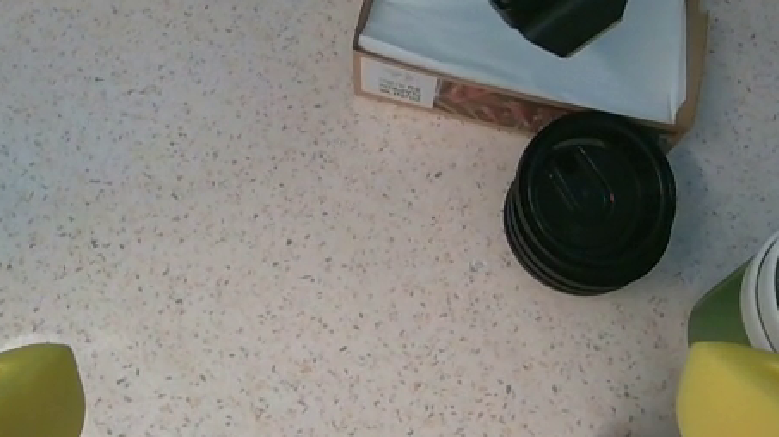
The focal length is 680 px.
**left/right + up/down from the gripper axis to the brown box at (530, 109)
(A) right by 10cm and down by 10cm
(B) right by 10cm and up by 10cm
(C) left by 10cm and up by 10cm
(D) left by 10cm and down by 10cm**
(A)

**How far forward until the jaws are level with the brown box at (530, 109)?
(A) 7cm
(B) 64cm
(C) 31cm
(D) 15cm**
(C)

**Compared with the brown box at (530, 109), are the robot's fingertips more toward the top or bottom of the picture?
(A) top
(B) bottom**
(B)

